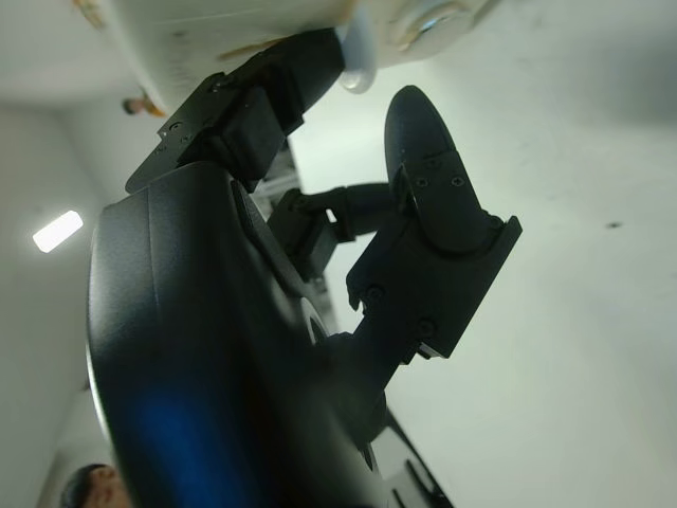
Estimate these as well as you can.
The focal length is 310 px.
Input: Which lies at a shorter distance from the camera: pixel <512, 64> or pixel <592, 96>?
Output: pixel <592, 96>
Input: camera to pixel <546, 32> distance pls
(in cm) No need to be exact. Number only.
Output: 16
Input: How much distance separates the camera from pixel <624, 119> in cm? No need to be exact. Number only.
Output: 15
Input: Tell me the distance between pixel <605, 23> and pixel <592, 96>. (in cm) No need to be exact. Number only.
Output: 3
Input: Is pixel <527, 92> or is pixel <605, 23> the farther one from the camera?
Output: pixel <527, 92>
